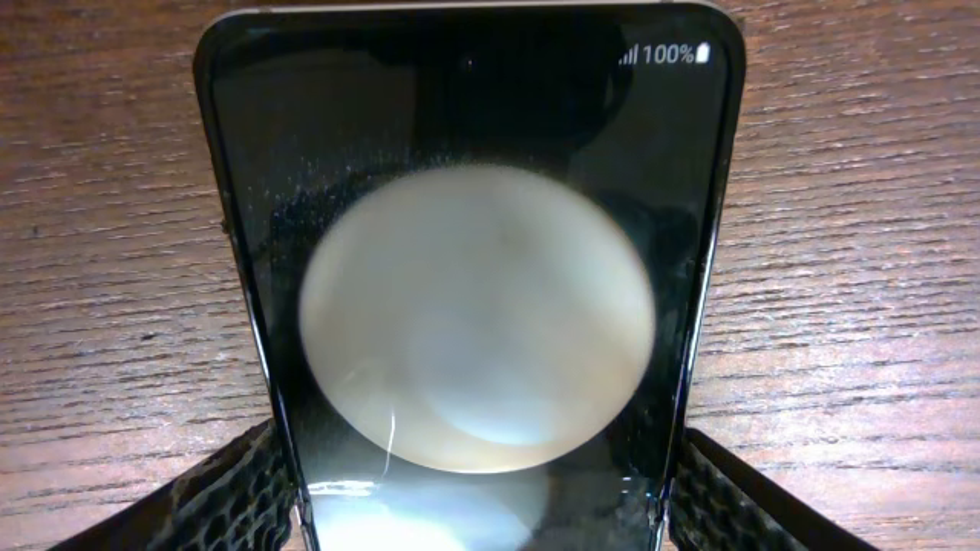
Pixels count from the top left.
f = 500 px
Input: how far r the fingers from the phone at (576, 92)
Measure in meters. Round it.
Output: It's 0.07 metres.
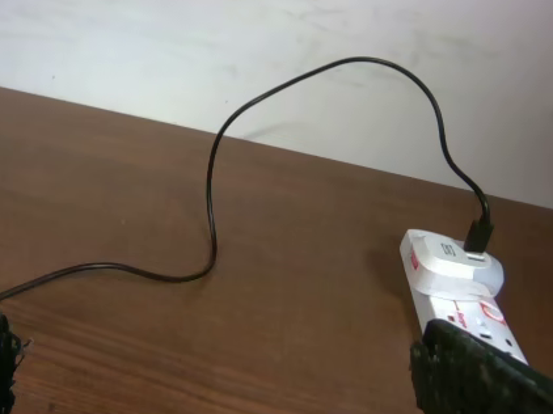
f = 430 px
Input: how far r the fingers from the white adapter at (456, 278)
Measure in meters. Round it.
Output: It's 0.31 metres.
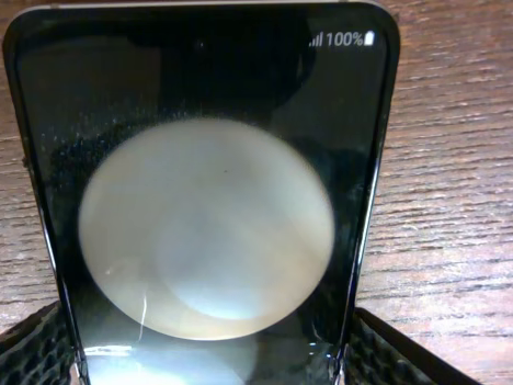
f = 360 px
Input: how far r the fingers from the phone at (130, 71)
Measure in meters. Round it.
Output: It's 0.07 metres.
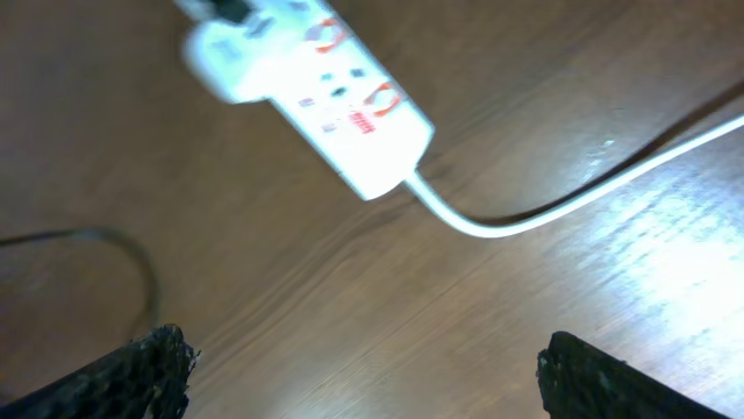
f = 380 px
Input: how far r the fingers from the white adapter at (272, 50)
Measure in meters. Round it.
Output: It's 0.18 metres.
